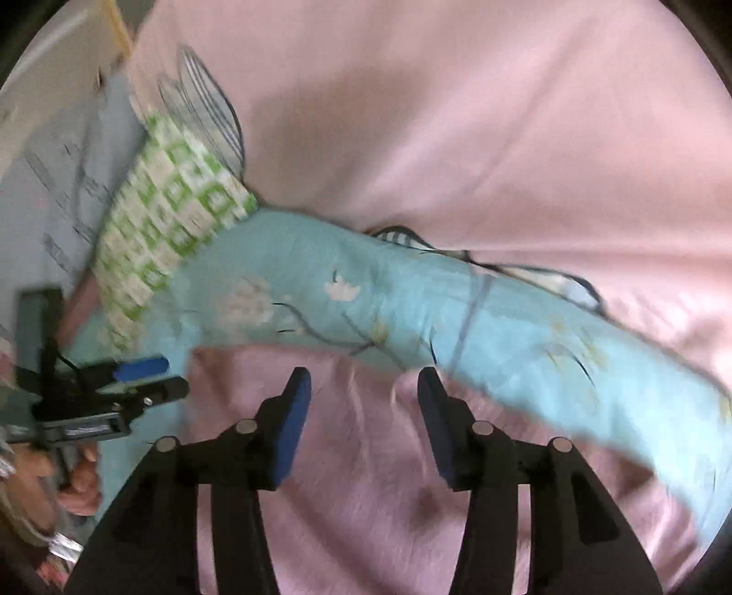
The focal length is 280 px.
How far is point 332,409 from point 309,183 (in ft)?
0.52

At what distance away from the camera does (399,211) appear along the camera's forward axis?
166 millimetres

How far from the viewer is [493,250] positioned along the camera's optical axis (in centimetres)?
14.2

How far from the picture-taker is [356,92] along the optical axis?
0.337 ft

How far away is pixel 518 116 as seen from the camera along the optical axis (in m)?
0.07

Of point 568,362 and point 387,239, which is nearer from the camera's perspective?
point 568,362

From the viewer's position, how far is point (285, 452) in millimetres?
73

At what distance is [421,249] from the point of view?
0.18 metres

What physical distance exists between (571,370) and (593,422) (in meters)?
0.03

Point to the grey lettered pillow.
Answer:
(69, 183)

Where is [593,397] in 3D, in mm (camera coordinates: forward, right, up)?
(99, 113, -46)

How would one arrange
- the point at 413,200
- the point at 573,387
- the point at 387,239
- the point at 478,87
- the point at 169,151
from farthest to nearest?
1. the point at 169,151
2. the point at 387,239
3. the point at 413,200
4. the point at 573,387
5. the point at 478,87

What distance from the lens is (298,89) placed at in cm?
11.6

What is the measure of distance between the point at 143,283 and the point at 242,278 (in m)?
0.22

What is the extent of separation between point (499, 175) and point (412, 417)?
12.3cm

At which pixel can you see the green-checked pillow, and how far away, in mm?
(169, 211), 293 mm

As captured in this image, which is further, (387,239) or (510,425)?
(387,239)

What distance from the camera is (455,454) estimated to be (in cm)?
6.6

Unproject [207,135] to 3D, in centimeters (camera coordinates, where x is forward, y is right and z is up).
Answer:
(22.0, -16.1, 17.4)
